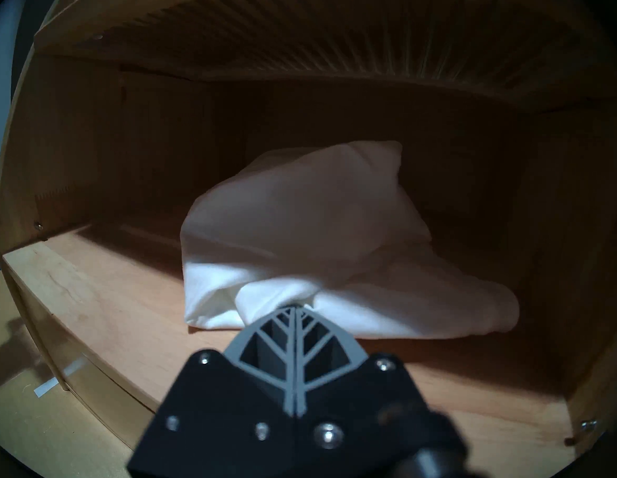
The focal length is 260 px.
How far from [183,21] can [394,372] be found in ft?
0.690

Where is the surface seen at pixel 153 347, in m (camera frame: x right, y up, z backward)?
(-0.073, -0.052, -0.110)

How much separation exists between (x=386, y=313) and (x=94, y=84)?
0.296m

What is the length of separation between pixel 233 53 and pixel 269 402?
252mm

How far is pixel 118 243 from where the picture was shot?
0.620ft

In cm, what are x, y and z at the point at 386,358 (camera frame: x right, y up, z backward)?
(2.4, -3.7, -7.7)

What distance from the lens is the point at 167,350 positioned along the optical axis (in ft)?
0.364

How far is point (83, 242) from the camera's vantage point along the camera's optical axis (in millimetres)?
181

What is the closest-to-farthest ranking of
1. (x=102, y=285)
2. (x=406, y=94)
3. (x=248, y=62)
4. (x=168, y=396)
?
(x=168, y=396) → (x=102, y=285) → (x=248, y=62) → (x=406, y=94)

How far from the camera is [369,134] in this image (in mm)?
353

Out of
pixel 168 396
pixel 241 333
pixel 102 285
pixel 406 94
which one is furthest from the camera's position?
pixel 406 94

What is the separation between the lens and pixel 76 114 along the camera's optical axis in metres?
0.178

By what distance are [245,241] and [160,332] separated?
69mm

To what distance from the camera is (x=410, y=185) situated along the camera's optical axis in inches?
14.46

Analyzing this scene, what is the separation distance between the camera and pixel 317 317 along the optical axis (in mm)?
107

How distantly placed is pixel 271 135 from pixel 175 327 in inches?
13.64

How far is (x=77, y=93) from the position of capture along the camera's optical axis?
171 mm

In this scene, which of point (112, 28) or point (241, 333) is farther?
point (112, 28)

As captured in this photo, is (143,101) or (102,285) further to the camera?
(143,101)

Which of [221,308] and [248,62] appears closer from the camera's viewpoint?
[221,308]

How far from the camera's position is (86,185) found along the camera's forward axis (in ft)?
0.677

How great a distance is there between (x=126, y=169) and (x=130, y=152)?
0.018m

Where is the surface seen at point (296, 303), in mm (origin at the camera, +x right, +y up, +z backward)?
(-6, -32, -127)
